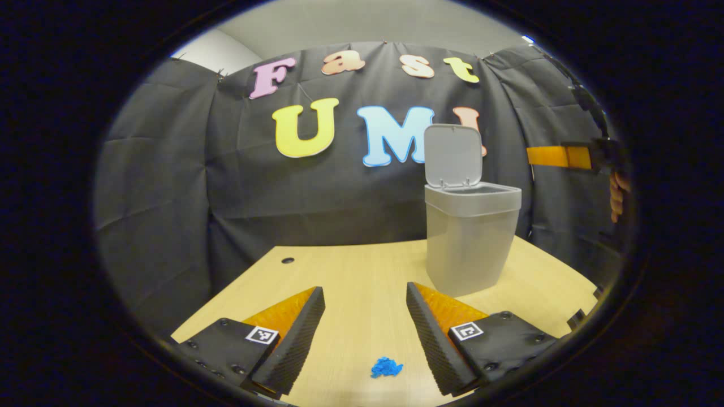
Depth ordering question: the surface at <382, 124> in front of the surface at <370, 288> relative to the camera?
nope

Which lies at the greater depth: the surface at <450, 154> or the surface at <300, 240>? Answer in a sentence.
Ranking the surface at <450, 154> and the surface at <300, 240> by depth, the farther comes out as the surface at <300, 240>.

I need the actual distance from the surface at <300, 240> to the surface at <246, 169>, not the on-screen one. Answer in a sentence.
The segment joining the surface at <300, 240> and the surface at <246, 169> has a length of 0.546 metres.

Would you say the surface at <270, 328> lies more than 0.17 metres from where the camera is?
nope

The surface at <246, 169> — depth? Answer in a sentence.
The range from the camera to the surface at <246, 169> is 0.841 metres.

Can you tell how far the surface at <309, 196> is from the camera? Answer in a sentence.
The camera's distance to the surface at <309, 196> comes out to 0.869 metres.

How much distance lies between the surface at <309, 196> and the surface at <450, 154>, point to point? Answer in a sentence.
The vector from the surface at <309, 196> to the surface at <450, 154> has a length of 0.666 metres.

